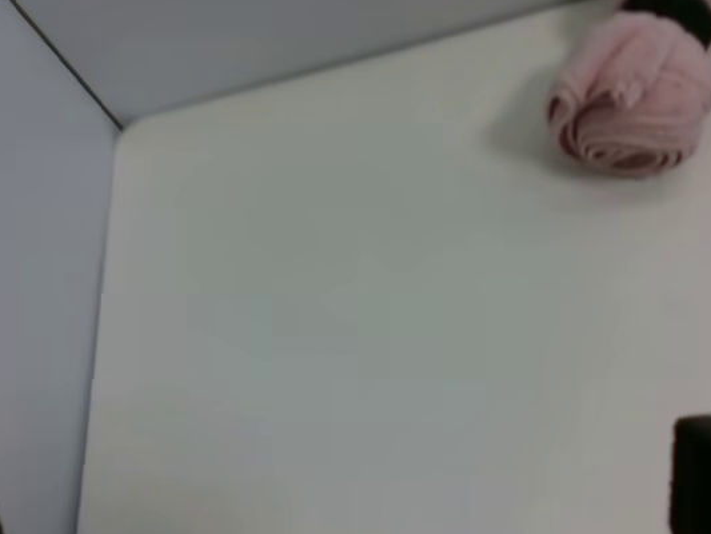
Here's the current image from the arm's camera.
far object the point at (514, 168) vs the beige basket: Not in frame
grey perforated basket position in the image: Not in the image
